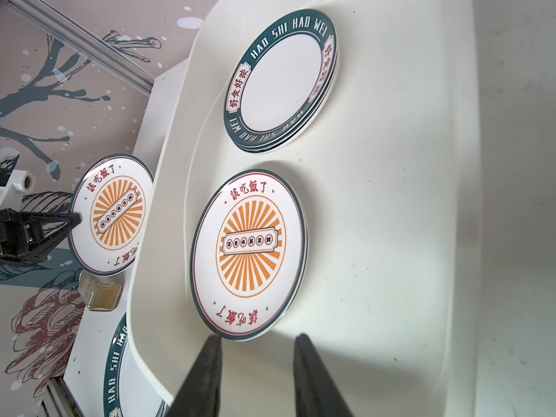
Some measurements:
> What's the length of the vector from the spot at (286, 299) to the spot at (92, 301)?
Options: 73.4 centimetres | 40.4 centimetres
40.4 centimetres
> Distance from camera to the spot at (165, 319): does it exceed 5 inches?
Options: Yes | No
Yes
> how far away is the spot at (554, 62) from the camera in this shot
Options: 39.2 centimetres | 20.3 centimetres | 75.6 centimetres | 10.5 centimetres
20.3 centimetres
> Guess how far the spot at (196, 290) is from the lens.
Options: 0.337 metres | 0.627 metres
0.337 metres
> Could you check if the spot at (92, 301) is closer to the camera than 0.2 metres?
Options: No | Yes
No
